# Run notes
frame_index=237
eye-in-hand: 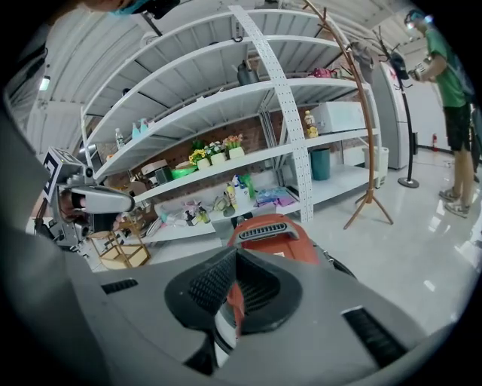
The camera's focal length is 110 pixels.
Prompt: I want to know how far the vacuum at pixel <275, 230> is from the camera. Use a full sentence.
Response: The camera is separated from the vacuum at pixel <275, 230> by 22.5 cm.

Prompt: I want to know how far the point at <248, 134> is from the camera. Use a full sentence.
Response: The point at <248, 134> sits 123.1 cm from the camera.

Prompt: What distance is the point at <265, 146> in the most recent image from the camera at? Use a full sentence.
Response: The distance from the camera to the point at <265, 146> in the most recent image comes out to 127.0 cm.

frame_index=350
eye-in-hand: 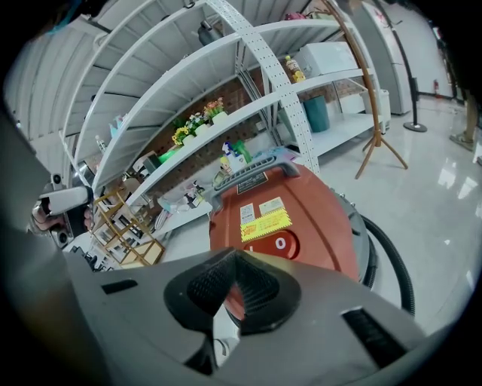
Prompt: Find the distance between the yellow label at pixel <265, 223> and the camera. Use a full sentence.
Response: Seen from the camera, the yellow label at pixel <265, 223> lies at a depth of 13.2 cm.

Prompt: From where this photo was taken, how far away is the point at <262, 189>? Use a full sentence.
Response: The distance from the camera to the point at <262, 189> is 17.6 cm.

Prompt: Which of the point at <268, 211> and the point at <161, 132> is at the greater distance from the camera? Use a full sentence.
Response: Measured from the camera, the farther of the point at <268, 211> and the point at <161, 132> is the point at <161, 132>.

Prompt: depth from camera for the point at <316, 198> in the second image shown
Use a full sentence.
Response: The depth of the point at <316, 198> in the second image shown is 12.0 cm.

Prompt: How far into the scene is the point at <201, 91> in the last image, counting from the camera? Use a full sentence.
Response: The point at <201, 91> in the last image appears at a camera distance of 85.0 cm.

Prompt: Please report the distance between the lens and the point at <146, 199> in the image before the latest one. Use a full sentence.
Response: From the look of it, the point at <146, 199> in the image before the latest one is 153.1 cm from the camera.

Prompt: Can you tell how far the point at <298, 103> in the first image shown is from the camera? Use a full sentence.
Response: From the lens, the point at <298, 103> in the first image shown is about 101.3 cm away.

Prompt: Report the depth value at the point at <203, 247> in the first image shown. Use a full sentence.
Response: The photo places the point at <203, 247> in the first image shown at a depth of 93.3 cm.

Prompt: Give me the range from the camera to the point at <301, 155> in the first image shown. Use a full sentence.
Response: The z-distance from the camera to the point at <301, 155> in the first image shown is 67.1 cm.

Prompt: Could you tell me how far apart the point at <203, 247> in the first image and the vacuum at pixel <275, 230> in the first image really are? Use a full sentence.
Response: Between the point at <203, 247> in the first image and the vacuum at pixel <275, 230> in the first image, the distance is 90.6 cm.

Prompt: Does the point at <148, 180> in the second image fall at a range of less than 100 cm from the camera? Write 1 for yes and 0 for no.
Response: 1

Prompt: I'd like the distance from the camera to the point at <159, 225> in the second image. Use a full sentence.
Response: The scene depth at the point at <159, 225> in the second image is 103.6 cm.

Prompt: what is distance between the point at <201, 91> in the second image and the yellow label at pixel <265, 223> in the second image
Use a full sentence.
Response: A string stretched from the point at <201, 91> in the second image to the yellow label at pixel <265, 223> in the second image would measure 129.7 cm.

